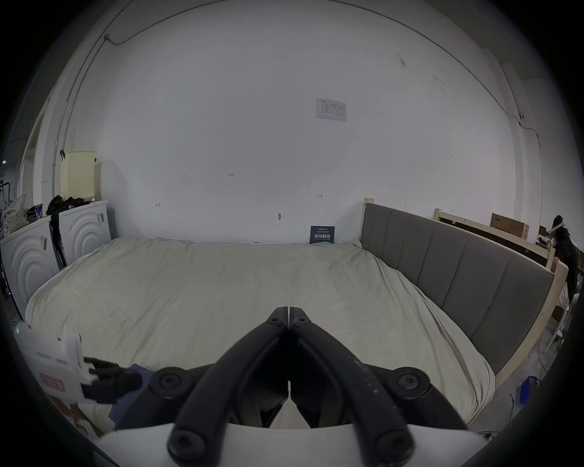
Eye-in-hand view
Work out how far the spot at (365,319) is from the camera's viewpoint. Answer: Around 45.6 centimetres
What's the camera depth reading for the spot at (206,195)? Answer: Around 109.9 centimetres
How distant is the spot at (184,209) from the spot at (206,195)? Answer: Around 21.0 centimetres
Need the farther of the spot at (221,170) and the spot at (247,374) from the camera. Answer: The spot at (221,170)
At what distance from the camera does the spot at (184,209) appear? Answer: Around 111.1 centimetres
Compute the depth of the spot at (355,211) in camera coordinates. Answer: Around 119.8 centimetres
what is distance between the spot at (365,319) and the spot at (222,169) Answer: Around 116.0 centimetres
